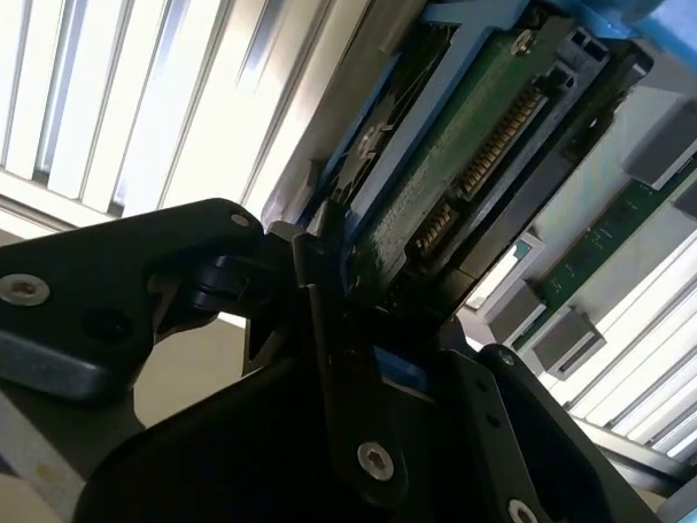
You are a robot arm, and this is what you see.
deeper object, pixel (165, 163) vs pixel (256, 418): Pixel (165, 163)
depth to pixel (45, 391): 0.063 metres
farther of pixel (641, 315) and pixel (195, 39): Pixel (641, 315)
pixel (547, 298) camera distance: 0.248 metres
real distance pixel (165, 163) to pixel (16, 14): 0.089 metres
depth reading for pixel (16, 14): 0.202 metres
